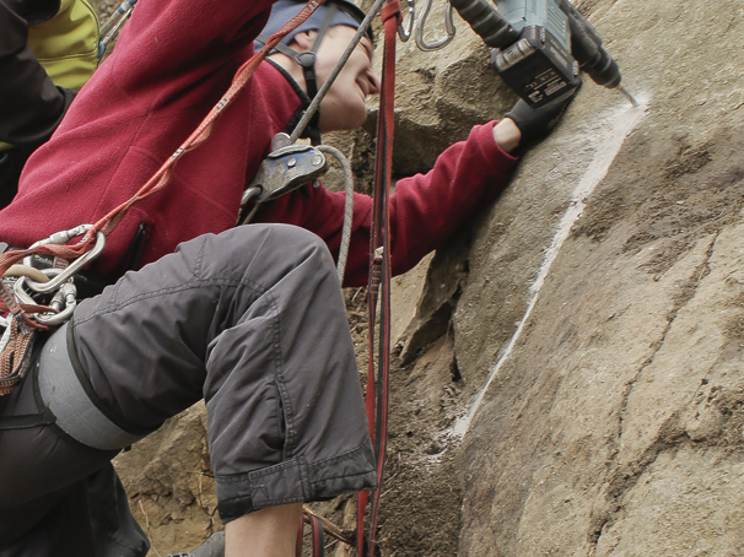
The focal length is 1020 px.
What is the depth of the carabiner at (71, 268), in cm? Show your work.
Endpoints: (30, 289), (100, 231)
Physical size: about 18.8 cm
Size in the image = sqrt((100 - 30)^2 + (289 - 231)^2) = 91 px
Distance from the camera = focal length * physical size / size in the image = 1020 * 18.8 / 91 = 210.7 cm
